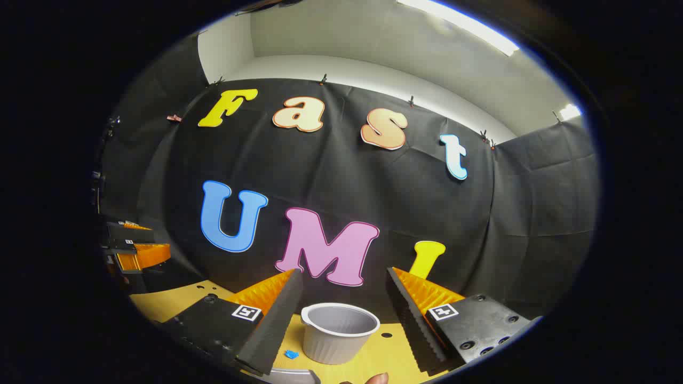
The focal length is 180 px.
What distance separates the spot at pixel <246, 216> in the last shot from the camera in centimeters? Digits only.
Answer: 61.2
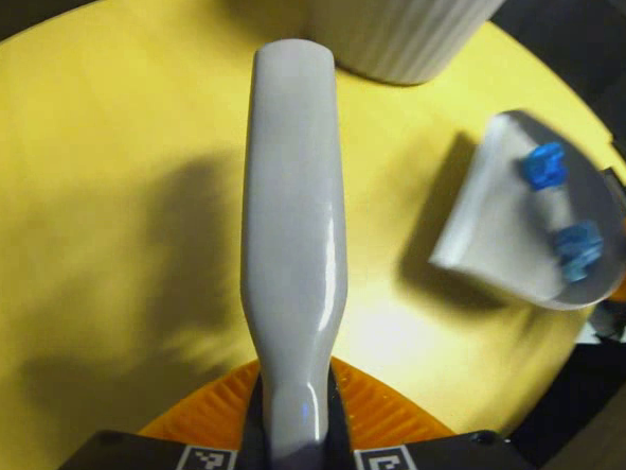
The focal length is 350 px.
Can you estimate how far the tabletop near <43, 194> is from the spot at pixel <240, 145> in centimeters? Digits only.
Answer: 17.5
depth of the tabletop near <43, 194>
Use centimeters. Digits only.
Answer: 20.9
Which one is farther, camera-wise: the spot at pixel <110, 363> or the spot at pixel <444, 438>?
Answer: spot at pixel <110, 363>
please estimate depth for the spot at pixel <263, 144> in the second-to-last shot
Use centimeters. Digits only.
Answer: 65.6
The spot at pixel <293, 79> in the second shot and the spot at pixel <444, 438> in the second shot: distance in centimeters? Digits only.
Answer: 14.9
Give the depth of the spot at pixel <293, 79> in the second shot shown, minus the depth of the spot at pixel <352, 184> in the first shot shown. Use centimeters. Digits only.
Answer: -59.5
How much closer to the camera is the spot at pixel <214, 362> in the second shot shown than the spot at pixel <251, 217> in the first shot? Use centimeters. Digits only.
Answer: 41.5
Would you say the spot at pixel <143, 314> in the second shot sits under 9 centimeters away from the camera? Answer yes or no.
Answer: No.
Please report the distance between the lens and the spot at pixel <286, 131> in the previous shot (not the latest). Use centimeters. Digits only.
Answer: 68.8
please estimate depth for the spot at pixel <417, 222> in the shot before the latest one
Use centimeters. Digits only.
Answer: 71.0
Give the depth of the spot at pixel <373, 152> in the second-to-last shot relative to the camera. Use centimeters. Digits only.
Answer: 72.5
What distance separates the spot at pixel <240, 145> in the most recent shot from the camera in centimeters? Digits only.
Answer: 26.5
